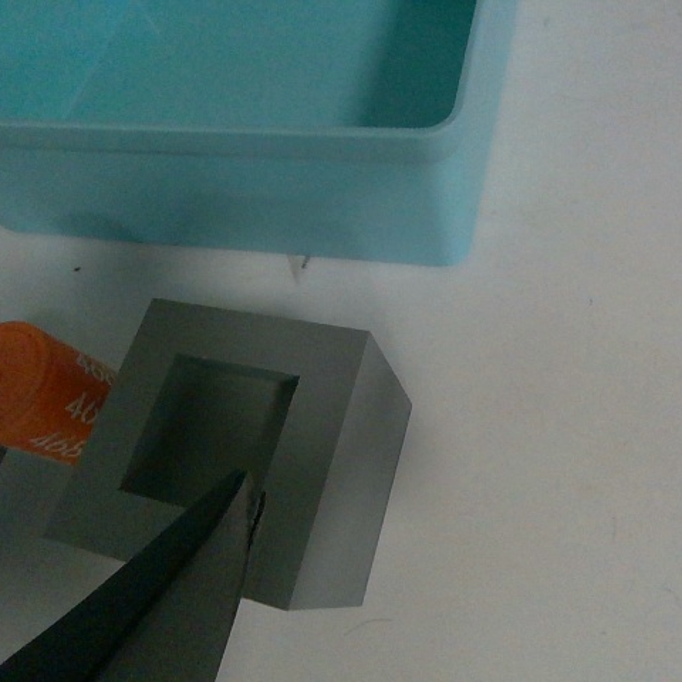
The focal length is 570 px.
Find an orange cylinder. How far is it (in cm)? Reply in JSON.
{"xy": [31, 394], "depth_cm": 20.5}
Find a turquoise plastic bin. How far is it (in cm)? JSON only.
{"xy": [350, 155], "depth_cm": 20.7}
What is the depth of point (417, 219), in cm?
24.4
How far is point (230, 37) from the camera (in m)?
0.39
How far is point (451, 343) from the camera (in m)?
0.27
